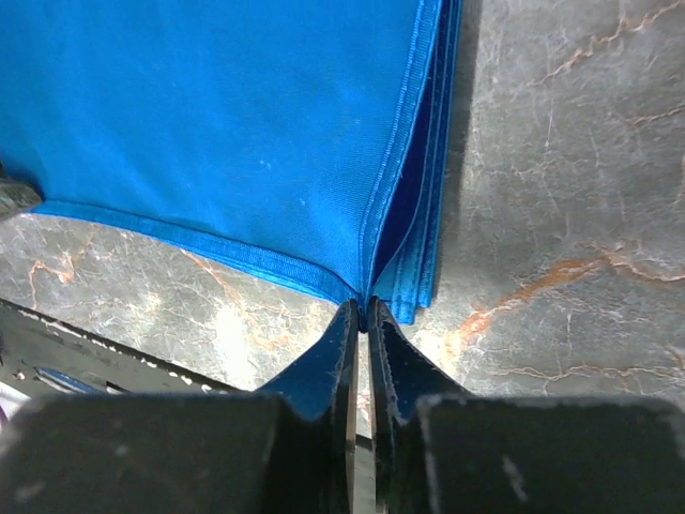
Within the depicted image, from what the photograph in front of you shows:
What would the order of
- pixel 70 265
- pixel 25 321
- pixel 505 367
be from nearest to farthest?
pixel 505 367
pixel 70 265
pixel 25 321

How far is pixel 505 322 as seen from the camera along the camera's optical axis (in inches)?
6.24

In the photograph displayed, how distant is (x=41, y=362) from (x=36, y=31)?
0.998ft

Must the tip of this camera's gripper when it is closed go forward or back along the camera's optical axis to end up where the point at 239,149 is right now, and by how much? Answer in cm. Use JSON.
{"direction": "forward", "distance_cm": 3.7}

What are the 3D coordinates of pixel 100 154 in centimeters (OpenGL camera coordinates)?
(-11.8, 5.0, -23.3)

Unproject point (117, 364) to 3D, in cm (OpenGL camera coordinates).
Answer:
(-16.1, -7.7, -34.0)

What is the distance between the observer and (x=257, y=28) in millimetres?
159

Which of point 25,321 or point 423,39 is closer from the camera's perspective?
point 423,39

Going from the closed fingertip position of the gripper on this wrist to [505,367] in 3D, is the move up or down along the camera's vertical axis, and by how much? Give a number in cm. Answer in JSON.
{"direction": "down", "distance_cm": 2.3}

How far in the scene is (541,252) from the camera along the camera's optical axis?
14.1 cm

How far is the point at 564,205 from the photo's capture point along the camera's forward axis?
0.132 metres

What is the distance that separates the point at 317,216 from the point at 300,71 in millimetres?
53

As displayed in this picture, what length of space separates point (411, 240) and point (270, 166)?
6.4 cm

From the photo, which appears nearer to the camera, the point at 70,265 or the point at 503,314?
the point at 503,314

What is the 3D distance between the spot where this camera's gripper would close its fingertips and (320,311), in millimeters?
58

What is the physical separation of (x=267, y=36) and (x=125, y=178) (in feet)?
0.373

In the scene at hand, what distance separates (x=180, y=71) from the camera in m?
0.185

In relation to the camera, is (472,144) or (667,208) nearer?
(667,208)

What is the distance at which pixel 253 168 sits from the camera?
0.187 metres

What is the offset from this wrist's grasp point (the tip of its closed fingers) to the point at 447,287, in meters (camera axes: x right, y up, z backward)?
(0.031, 0.006, -0.015)

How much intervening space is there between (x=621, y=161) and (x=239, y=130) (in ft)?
0.436

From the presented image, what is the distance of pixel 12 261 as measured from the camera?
0.357 meters

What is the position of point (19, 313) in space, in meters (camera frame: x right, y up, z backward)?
(-0.265, -0.046, -0.395)

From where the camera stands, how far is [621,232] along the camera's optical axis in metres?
0.126

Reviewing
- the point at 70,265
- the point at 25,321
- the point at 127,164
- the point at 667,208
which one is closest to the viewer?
the point at 667,208

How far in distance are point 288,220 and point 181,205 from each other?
6.1 cm

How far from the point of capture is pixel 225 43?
0.168 meters
